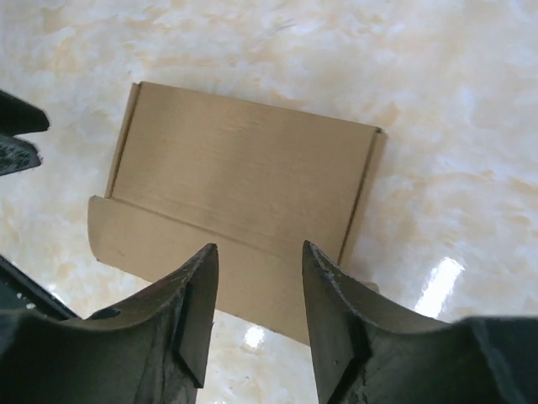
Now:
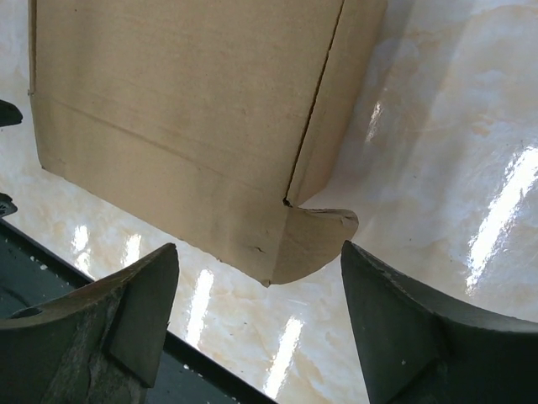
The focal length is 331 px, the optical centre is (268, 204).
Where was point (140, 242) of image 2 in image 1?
hidden
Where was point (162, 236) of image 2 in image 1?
hidden
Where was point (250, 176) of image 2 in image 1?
hidden
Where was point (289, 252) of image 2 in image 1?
hidden
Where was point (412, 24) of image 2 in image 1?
[410, 169]
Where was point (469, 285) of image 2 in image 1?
hidden
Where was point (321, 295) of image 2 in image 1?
hidden
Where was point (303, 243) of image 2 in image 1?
hidden
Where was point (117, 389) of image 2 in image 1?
on the gripper
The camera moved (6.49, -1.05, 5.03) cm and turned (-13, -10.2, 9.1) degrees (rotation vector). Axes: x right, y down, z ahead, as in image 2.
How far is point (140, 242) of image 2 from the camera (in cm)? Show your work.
Match in image 1: hidden, so can't triangulate
Depth by eye ≈ 26.1 cm
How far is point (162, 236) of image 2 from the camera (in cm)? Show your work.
Match in image 1: hidden, so can't triangulate
Depth by eye ≈ 24.9 cm
